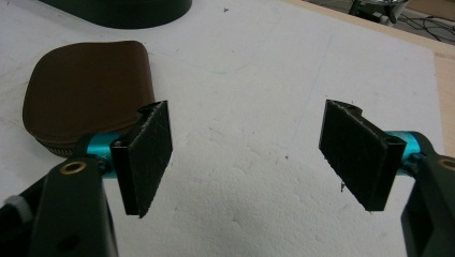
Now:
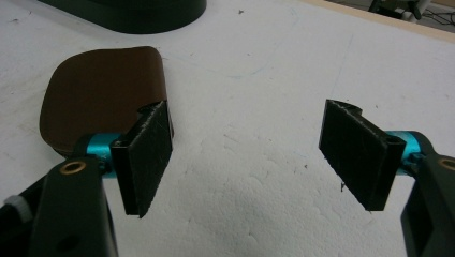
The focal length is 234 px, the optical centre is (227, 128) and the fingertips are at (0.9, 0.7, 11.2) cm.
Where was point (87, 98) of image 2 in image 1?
[72, 91]
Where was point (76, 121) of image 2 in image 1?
[61, 113]
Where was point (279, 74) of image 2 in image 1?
[262, 71]
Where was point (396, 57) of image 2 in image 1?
[372, 57]
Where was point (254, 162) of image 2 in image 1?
[238, 153]
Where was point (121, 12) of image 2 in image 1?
[106, 6]
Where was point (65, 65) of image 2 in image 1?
[48, 58]
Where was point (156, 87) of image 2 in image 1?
[143, 81]
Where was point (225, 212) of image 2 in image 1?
[211, 200]
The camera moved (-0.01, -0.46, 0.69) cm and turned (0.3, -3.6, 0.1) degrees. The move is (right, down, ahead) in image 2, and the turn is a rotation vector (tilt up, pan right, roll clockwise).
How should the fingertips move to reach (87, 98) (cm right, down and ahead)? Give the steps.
Same point in image 1: (72, 91)
Lens distortion: small
With the camera's turn undone = (72, 91) rotated by (-0.3, 3.6, -0.1) degrees = (92, 94)
Disparity in x = 92 - 87 = 5 px, too small to triangulate
Estimated depth ≈ 16.7 cm
Right of the camera = (x - centre x) · depth / focal length = (87 - 227) · 16.7 / 234 = -10.0 cm
Down from the camera = (y - centre y) · depth / focal length = (98 - 128) · 16.7 / 234 = -2.1 cm
Offset = (right, down, depth) - fingertips = (-10.0, -2.1, 16.7) - (0.9, 0.7, 11.2) = (-10.9, -2.8, 5.5) cm
Between the fingers? no
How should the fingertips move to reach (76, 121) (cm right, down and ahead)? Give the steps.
Same point in image 1: (61, 113)
Lens distortion: small
With the camera's turn undone = (61, 113) rotated by (-0.3, 3.6, -0.1) degrees = (82, 115)
Disparity in x = 82 - 76 = 6 px, too small to triangulate
Estimated depth ≈ 15.4 cm
Right of the camera = (x - centre x) · depth / focal length = (76 - 227) · 15.4 / 234 = -9.9 cm
Down from the camera = (y - centre y) · depth / focal length = (121 - 128) · 15.4 / 234 = -0.5 cm
Offset = (right, down, depth) - fingertips = (-9.9, -0.5, 15.4) - (0.9, 0.7, 11.2) = (-10.8, -1.2, 4.2) cm
Between the fingers? no
